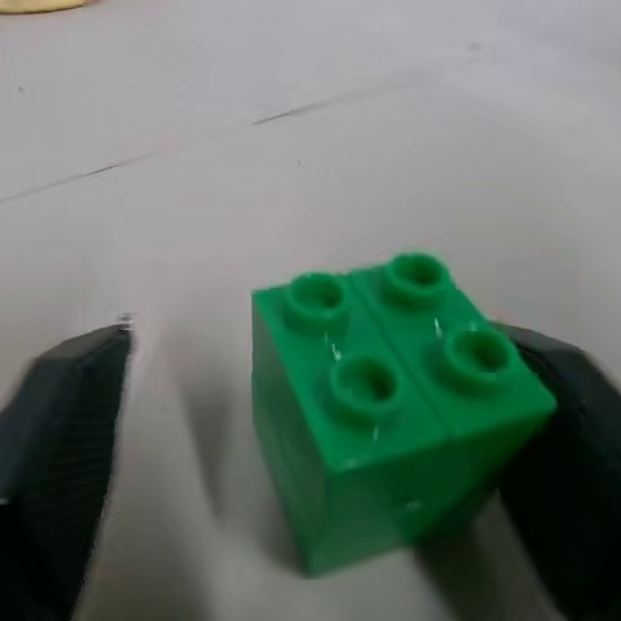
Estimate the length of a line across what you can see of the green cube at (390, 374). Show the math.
Actual size ≈ 4.5 cm
Edge pixels: (356, 270), (443, 530)
Size in pixels = sqrt((443 - 356)^2 + (530 - 270)^2) = 274 px
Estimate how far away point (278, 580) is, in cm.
8.5
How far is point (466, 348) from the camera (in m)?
0.069
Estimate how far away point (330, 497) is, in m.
0.066
